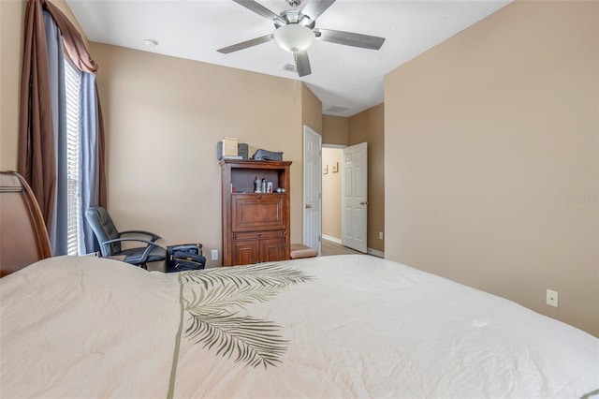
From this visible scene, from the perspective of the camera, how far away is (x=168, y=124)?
11.0ft

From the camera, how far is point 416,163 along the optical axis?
334 cm

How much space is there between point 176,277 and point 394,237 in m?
2.97

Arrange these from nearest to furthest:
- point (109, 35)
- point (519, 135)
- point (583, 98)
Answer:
point (583, 98)
point (519, 135)
point (109, 35)

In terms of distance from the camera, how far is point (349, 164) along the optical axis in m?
5.74

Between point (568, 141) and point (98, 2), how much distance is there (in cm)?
404

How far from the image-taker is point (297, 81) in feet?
13.2

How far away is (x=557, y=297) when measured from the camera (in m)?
2.07

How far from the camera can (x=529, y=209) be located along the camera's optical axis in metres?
2.24

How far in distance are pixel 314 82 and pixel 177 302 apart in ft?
12.4

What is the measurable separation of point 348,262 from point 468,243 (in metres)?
1.72

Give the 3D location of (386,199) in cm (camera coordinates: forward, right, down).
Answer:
(384, 125, -1)

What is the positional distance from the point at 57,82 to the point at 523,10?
3715 mm

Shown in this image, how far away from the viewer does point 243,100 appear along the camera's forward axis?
3719 millimetres

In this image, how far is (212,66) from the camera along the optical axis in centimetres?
355

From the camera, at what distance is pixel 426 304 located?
1127mm

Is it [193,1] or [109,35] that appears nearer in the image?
[193,1]

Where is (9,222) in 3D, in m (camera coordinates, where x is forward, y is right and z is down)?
(1.29, -1.40, 0.11)

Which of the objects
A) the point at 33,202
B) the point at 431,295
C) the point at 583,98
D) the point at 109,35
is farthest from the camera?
the point at 109,35

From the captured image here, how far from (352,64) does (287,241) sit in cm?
245

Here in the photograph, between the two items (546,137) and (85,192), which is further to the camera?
(85,192)

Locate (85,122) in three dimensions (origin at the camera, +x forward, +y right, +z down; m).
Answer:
(2.62, -2.10, -0.76)

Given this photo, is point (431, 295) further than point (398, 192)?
No
